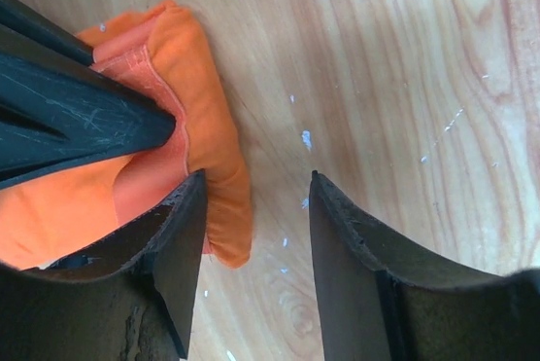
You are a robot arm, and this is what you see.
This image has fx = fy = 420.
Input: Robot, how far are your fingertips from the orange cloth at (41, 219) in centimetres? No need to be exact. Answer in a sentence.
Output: Measured at the fingertips, my distance to the orange cloth at (41, 219) is 10 cm.
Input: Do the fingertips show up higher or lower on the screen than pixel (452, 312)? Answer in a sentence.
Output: In the picture, the fingertips appear higher than pixel (452, 312).
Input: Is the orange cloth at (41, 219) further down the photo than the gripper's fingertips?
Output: Yes.
